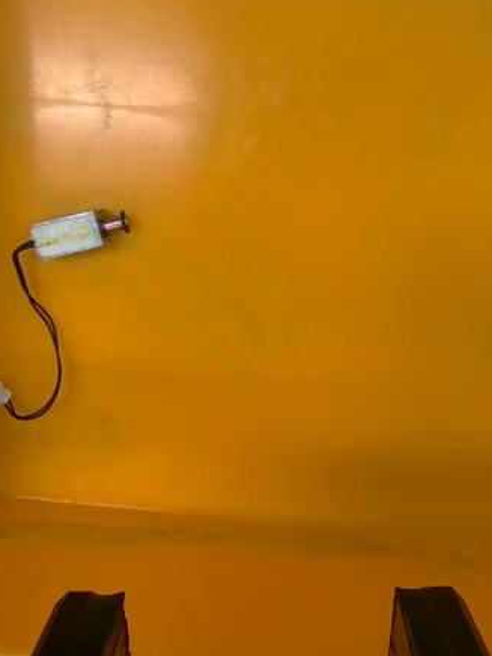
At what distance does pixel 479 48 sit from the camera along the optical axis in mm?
172

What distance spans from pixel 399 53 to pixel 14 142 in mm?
120

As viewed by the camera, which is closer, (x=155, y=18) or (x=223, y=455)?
(x=155, y=18)

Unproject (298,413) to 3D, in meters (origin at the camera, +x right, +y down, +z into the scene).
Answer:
(0.018, 0.029, 0.201)

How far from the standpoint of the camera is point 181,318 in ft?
0.640

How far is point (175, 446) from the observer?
20.6 cm

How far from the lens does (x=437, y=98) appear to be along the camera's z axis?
176 millimetres

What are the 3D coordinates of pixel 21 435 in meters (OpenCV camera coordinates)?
(-0.078, 0.037, 0.208)

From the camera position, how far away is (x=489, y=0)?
16.9cm

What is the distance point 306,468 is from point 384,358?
0.047 metres

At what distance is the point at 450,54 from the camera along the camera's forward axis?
17.3cm

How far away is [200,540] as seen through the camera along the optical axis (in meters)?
0.203

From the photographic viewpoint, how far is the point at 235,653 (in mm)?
156

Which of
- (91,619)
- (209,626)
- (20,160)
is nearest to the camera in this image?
(91,619)

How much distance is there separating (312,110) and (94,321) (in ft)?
0.316

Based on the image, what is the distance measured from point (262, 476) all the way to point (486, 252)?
0.106 m

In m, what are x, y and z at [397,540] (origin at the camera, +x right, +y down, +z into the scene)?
(0.054, 0.075, 0.207)

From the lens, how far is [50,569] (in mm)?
184

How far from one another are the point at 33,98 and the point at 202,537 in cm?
15.3

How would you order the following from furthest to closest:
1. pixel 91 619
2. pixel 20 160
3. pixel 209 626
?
pixel 20 160
pixel 209 626
pixel 91 619

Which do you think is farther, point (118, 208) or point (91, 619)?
point (118, 208)
